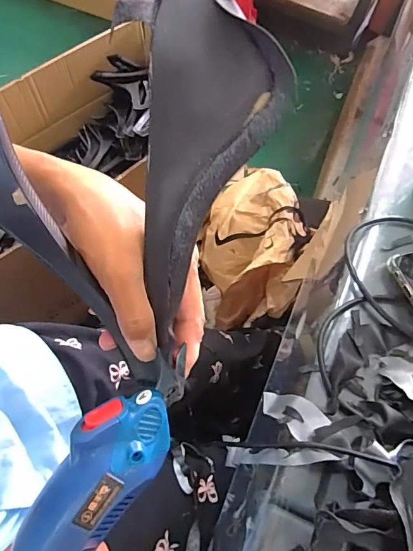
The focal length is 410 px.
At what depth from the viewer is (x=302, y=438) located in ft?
1.178

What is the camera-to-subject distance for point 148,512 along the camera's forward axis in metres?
0.465

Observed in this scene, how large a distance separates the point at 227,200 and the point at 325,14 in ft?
3.258

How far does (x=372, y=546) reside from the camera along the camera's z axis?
28.3cm

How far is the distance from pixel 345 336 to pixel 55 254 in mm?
283

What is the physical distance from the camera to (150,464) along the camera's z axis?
9.05 inches

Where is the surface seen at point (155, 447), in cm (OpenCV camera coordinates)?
(-3.1, 9.5, 23.3)

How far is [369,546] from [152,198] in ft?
0.855

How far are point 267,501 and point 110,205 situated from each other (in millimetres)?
281

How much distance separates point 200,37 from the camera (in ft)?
0.646

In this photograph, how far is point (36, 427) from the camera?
43.9 cm

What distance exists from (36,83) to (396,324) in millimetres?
852

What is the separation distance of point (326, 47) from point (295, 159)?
525 millimetres

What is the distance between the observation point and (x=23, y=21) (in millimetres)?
1717

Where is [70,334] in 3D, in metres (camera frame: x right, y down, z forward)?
(-0.179, 0.073, 0.517)

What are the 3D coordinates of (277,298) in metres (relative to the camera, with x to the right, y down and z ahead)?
(0.166, 0.050, 1.031)

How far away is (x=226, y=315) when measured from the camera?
1083mm

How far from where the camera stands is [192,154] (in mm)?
202
